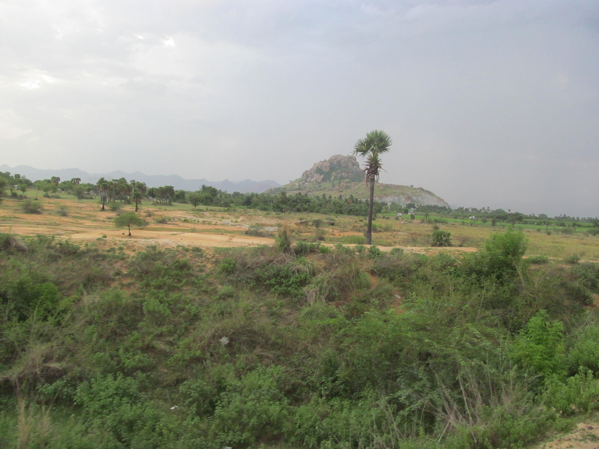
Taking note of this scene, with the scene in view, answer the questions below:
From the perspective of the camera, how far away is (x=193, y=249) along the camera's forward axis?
13.2 m

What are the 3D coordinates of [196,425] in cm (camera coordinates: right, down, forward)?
(-209, 409, 610)

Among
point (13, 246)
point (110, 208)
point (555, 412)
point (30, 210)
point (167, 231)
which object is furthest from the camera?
point (110, 208)

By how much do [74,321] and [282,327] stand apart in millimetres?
5946

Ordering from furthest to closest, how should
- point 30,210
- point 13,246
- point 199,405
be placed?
point 30,210 > point 13,246 > point 199,405

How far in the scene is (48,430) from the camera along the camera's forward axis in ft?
17.1

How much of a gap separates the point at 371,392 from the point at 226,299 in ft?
18.4

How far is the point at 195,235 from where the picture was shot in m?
19.8

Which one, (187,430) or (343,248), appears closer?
(187,430)

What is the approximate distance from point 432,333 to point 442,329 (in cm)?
33

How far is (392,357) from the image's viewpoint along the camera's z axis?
7.11 m

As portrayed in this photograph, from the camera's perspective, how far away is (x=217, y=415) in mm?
6145

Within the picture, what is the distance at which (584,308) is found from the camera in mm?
10898

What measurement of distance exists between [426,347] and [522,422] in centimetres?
231

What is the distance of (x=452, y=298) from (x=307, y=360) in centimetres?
519

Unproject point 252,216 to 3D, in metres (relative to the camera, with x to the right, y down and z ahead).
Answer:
(-7.27, -1.20, 46.72)

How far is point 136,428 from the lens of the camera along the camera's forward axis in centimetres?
567

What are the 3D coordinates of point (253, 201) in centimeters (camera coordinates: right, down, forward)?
(-1129, -552, 7319)

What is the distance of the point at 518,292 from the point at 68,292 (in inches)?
607

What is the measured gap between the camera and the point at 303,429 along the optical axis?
19.1 ft

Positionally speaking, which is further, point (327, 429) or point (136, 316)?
point (136, 316)

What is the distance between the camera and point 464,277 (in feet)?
37.6
